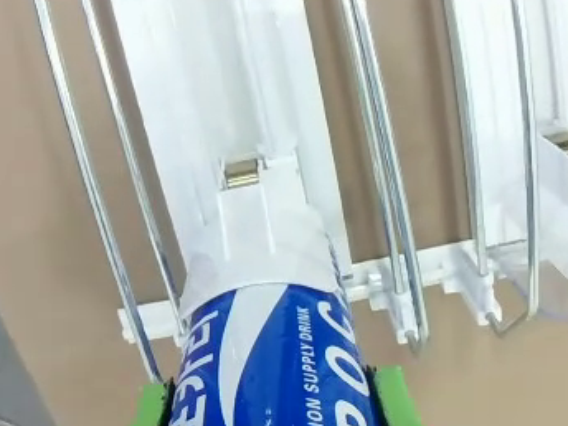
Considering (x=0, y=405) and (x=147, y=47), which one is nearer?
(x=147, y=47)

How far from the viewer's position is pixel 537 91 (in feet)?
0.691

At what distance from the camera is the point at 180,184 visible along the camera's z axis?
0.221m

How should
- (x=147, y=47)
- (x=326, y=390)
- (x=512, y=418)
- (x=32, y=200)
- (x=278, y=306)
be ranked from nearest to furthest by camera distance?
(x=326, y=390)
(x=278, y=306)
(x=147, y=47)
(x=32, y=200)
(x=512, y=418)

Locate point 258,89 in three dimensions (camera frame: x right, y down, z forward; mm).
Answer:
(-9, -44, 208)

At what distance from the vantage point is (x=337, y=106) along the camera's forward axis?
216 millimetres

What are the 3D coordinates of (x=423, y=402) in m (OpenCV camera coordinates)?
(0.068, 0.091, 0.273)

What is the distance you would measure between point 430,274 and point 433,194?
0.114 ft

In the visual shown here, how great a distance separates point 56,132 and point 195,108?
5.7 centimetres

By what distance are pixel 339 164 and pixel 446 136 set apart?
0.043 metres

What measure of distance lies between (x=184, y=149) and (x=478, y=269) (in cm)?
12.3

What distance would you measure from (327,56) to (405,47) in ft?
0.094

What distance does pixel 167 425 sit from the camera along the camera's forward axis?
0.421 feet

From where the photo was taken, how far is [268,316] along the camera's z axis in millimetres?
140

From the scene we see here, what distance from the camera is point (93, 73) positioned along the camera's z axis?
0.209m

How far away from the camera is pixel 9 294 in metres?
0.244

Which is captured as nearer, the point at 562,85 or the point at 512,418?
the point at 562,85

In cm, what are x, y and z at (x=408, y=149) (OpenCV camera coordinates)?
(4.8, -2.4, 22.3)

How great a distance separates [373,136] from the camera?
0.219 m

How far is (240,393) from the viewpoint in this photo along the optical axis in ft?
0.380

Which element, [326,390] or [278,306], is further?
[278,306]

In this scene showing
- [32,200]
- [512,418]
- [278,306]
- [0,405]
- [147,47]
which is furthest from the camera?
[0,405]
